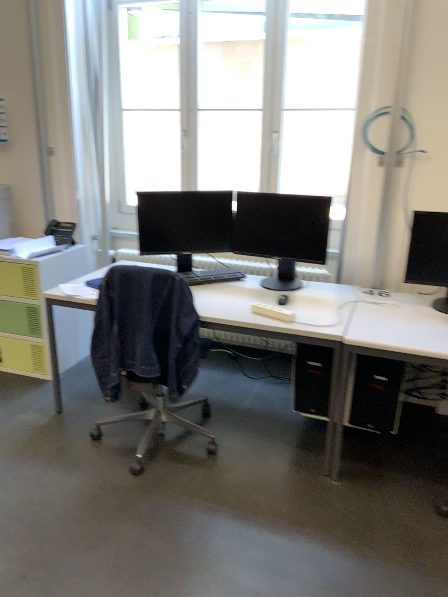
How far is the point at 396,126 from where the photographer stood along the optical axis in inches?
104

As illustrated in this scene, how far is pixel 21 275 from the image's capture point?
3131 millimetres

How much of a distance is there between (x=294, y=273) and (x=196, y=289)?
61 cm

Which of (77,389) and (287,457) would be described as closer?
(287,457)

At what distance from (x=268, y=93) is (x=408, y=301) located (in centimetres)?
168

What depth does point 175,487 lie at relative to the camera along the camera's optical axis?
2.29 m

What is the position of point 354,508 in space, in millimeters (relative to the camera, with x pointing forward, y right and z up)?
(2168, 573, -942)

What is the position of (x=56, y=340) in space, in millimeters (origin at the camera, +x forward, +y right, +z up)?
(3357, -1125, -327)

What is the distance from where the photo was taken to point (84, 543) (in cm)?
196

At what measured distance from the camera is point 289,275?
2.86 metres

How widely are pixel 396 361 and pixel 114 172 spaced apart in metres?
2.53

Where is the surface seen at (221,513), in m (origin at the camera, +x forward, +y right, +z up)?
(2.13, -0.01, -0.95)

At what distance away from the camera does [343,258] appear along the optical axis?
2.96 meters

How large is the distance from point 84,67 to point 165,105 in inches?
24.4

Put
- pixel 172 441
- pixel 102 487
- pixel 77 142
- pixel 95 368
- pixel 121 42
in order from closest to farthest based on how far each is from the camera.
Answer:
pixel 102 487, pixel 95 368, pixel 172 441, pixel 77 142, pixel 121 42

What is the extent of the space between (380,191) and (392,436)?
1.33m

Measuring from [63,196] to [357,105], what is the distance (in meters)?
2.05

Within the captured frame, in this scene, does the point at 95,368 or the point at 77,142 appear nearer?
the point at 95,368

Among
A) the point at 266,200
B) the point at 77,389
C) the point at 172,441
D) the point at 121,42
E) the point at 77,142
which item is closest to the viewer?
the point at 172,441

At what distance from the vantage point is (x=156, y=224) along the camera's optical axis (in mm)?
2818

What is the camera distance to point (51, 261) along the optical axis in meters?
3.27

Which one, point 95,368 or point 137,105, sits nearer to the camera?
point 95,368

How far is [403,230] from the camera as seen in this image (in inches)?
110
